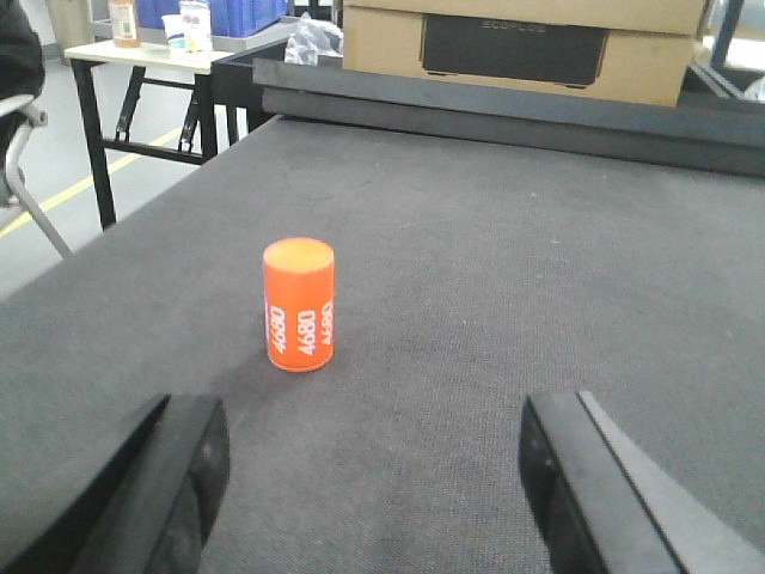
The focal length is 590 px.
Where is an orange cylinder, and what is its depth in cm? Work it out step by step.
Position in the image: (299, 263)
Endpoints: (298, 238), (298, 371)
Apparent size = 371 - 238 = 133 px
Real size ≈ 9.1 cm
Distance = focal length × real size / apparent size = 590 × 9.1 / 133 = 40.4 cm
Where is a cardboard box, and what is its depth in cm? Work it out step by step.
Position in the image: (580, 59)
Endpoints: (344, 52), (692, 52)
Apparent size = 692 - 344 = 348 px
Real size ≈ 47.4 cm
Distance = focal length × real size / apparent size = 590 × 47.4 / 348 = 80.4 cm
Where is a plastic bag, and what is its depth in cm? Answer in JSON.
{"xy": [317, 38], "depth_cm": 144.7}
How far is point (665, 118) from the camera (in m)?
0.785
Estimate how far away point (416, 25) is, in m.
0.829
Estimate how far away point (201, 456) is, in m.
0.096
